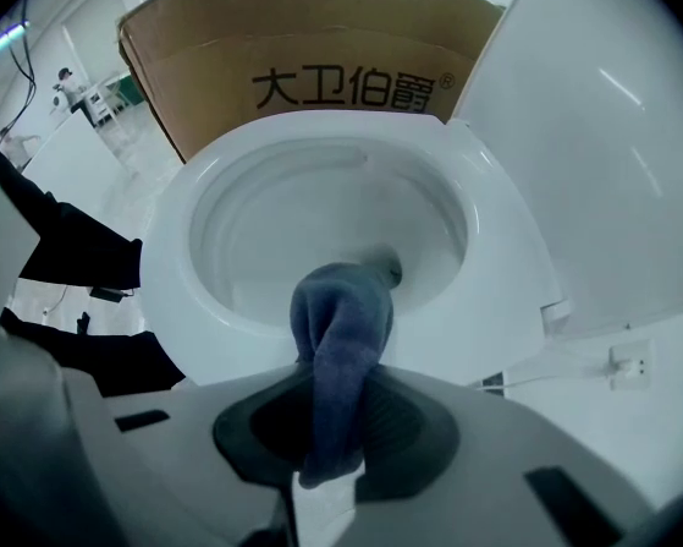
- the point at (x=379, y=207) depth from viewpoint: 33.6cm
- the point at (x=409, y=204) behind the point at (x=504, y=193) (depth): 14.5cm
- lens-to-point at (x=274, y=244) distance: 29.7cm
- the point at (x=238, y=266) depth value: 24.0cm
- camera range to the point at (x=246, y=226): 26.4cm
- Euclidean distance the point at (x=238, y=266) to the point at (x=379, y=207): 26.4cm
- the point at (x=418, y=327) depth from viewpoint: 13.8cm
- measured distance the point at (x=274, y=244) to the point at (x=246, y=226): 5.4cm
